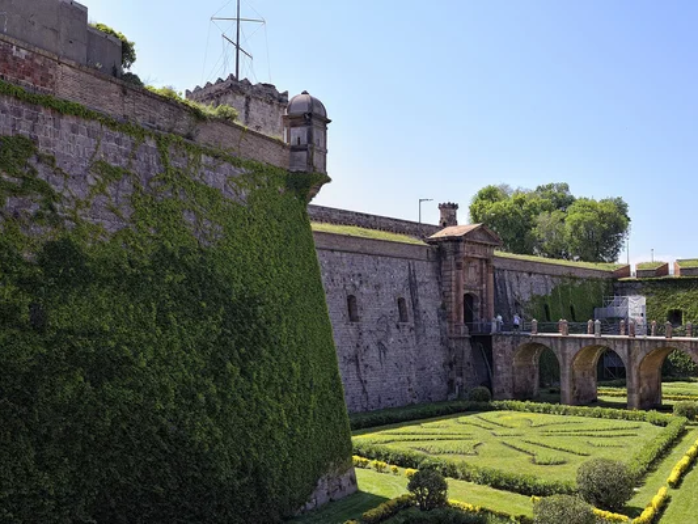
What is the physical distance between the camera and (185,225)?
38.3ft

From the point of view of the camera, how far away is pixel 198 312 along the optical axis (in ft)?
37.2

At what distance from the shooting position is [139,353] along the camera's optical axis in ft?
32.8

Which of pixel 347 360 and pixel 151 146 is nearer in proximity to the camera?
pixel 151 146

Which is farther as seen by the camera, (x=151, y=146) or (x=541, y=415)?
(x=541, y=415)

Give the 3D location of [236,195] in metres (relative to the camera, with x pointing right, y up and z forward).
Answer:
(-2.18, 1.28, 13.24)

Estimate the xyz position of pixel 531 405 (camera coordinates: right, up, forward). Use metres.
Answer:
(8.00, -6.30, 29.93)

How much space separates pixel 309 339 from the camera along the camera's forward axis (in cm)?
1405

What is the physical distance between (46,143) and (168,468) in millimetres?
4885

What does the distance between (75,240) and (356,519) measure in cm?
710

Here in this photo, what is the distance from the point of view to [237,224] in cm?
1297

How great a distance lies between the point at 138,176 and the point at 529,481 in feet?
38.8

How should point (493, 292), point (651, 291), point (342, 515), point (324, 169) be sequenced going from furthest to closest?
1. point (651, 291)
2. point (493, 292)
3. point (324, 169)
4. point (342, 515)

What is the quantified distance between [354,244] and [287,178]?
1420 cm

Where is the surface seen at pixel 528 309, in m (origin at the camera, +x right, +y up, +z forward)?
(10.46, -2.79, 39.68)

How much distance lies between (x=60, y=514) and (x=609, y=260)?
2356 inches

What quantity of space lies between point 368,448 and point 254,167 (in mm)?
9717

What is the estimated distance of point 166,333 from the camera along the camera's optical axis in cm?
1061

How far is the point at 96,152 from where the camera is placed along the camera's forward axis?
10400 millimetres

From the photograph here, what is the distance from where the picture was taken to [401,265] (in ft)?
104

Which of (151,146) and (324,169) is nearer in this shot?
(151,146)

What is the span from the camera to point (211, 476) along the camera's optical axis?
10378mm

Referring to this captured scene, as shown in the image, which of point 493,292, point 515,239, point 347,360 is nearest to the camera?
point 347,360
